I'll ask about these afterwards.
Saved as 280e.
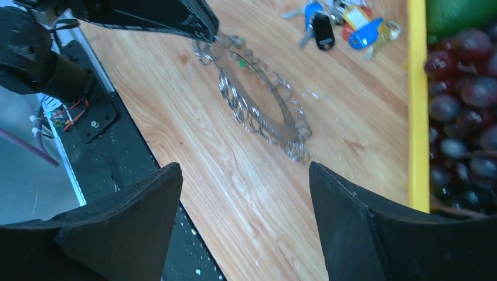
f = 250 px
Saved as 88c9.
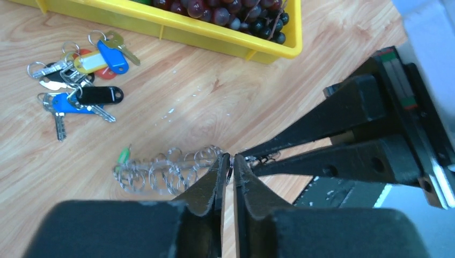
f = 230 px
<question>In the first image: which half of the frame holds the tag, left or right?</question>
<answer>right</answer>
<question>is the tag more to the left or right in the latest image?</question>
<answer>left</answer>
